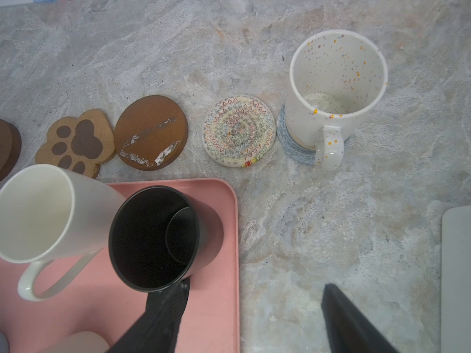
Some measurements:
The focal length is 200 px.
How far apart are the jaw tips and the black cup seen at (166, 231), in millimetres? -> 204
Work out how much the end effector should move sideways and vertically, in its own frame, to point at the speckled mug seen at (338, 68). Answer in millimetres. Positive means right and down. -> (96, -92)
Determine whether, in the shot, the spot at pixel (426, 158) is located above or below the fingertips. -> above
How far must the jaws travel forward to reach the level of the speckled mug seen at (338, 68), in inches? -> 8.1
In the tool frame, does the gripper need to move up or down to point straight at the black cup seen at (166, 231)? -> down
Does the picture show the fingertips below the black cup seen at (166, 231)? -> yes
